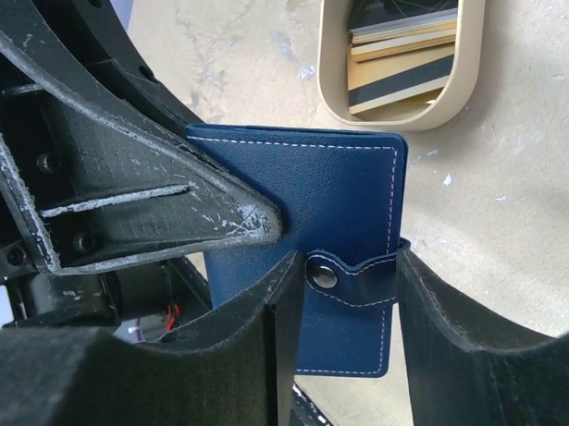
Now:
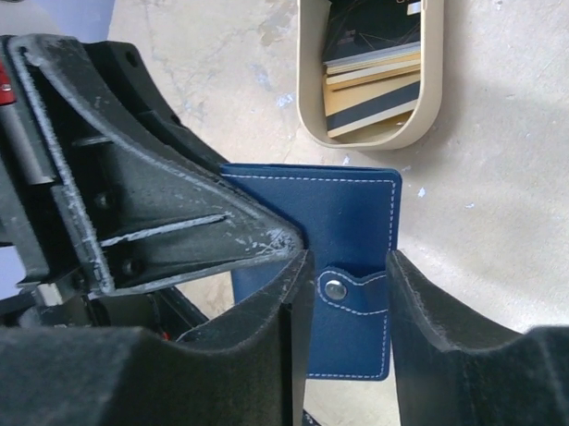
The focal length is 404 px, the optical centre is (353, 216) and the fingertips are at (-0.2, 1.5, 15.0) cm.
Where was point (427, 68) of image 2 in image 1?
[464, 39]
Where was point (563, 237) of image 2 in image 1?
out of view
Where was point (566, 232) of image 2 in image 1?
out of view
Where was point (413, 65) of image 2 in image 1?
[448, 35]
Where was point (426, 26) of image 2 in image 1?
out of view
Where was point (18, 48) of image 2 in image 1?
out of view
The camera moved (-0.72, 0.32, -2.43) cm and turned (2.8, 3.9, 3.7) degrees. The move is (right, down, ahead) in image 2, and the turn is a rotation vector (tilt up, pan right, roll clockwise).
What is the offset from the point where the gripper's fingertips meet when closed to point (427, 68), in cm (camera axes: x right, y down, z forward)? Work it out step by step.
Match in image 1: (464, 39)
Lens distortion: small
Without the rotation = (464, 39) rotated by (-2.8, -3.9, -3.7) degrees = (422, 59)
Shift in y = 59 - 68 = -9 px, too small to triangulate
Depth ~ 25.1 cm
Right of the camera = (x - centre x) * depth / focal length = (427 - 353) * 25.1 / 404 = 4.6 cm
Down from the camera = (y - centre y) * depth / focal length = (68 - 216) * 25.1 / 404 = -9.2 cm
Offset = (right, down, depth) - fingertips = (4.6, -9.2, 25.1) - (-0.2, 1.5, 15.0) = (4.8, -10.7, 10.1) cm
Is that point where the fingertips would close? no
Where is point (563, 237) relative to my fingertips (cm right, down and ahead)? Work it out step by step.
Match in image 1: out of view, so can't triangulate
Depth ~ 25.0 cm
Right of the camera ~ 13.2 cm
Down from the camera ~ 1.3 cm
Offset = (right, down, depth) - fingertips = (13.2, 1.3, 25.0) - (-0.2, 1.5, 15.0) = (13.4, -0.2, 10.0) cm
Is that point where the fingertips would close? no
